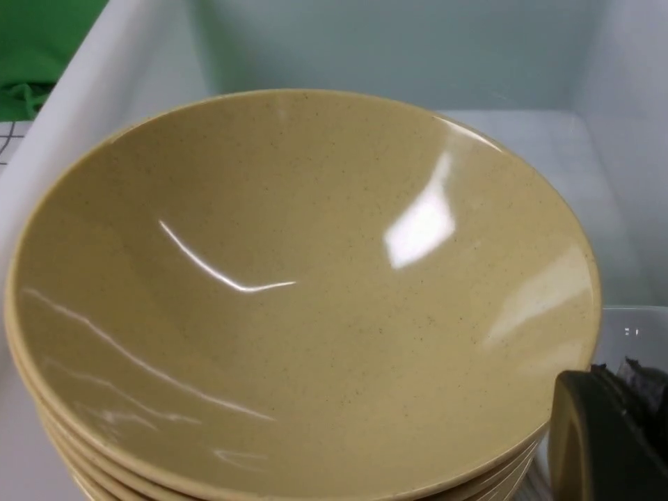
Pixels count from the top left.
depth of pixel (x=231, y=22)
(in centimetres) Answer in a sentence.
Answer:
Looking through the camera, pixel (x=231, y=22) is about 54.1 cm away.
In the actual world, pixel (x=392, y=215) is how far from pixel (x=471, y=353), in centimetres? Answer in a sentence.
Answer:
The direct distance between pixel (x=392, y=215) and pixel (x=471, y=353) works out to 9.1 cm.
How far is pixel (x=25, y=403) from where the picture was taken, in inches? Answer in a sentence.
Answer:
From the lens, pixel (x=25, y=403) is about 10.5 in away.
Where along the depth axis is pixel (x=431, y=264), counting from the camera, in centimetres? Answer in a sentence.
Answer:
From where the picture was taken, pixel (x=431, y=264) is about 31.9 cm away.
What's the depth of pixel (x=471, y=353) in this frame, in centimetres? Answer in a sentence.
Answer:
Pixel (x=471, y=353) has a depth from the camera of 27.9 cm.
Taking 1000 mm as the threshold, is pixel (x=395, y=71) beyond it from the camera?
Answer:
no
